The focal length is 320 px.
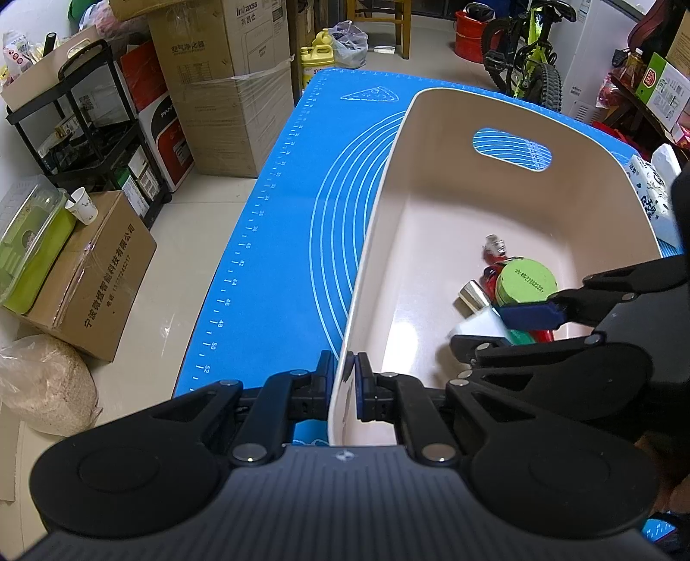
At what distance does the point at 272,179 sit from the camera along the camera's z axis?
1.072 feet

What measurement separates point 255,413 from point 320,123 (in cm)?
39.5

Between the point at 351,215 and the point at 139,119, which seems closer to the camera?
the point at 351,215

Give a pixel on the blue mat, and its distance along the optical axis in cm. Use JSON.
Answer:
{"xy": [280, 259], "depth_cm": 27.5}

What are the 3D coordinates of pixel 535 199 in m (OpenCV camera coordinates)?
(0.191, -0.085, 0.280)

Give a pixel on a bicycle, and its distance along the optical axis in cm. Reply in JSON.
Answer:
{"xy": [531, 56], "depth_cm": 69.5}

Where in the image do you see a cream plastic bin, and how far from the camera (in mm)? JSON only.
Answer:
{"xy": [431, 130], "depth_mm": 253}

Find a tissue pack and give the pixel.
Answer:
[651, 194]

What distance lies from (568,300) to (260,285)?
228mm

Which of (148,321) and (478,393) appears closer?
(478,393)

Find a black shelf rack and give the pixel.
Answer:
(86, 130)

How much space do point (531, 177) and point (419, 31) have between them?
2.507 m

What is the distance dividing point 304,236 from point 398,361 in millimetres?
138

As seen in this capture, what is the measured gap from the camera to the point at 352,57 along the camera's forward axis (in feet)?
4.457

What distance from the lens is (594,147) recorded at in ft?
0.689

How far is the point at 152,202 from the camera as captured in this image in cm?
86.3

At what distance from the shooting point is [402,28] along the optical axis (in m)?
1.402

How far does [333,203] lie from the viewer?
0.309 m

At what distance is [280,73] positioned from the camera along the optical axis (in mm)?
880

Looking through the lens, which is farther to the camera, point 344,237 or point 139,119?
point 139,119

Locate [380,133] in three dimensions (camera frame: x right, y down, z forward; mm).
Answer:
(40, -187, 374)

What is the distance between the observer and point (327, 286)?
26.3cm
